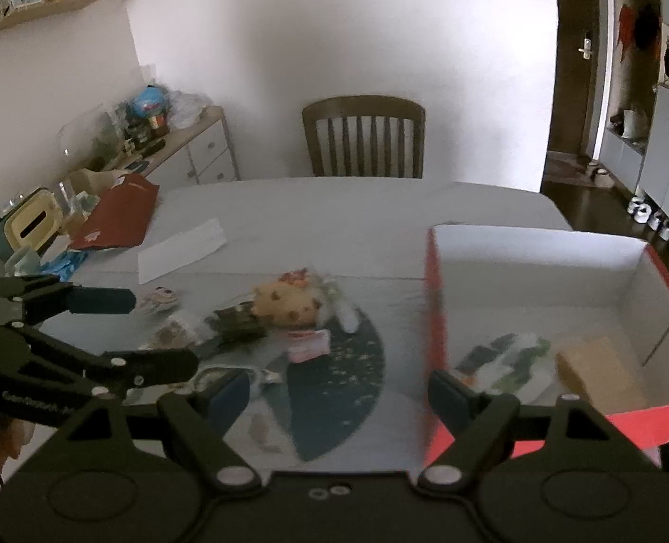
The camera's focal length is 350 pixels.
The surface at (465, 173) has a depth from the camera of 129.2 cm.
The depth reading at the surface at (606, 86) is 185.3 cm.
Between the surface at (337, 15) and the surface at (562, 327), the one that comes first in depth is the surface at (562, 327).
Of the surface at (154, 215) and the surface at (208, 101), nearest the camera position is the surface at (154, 215).
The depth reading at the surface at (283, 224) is 58.4 cm.
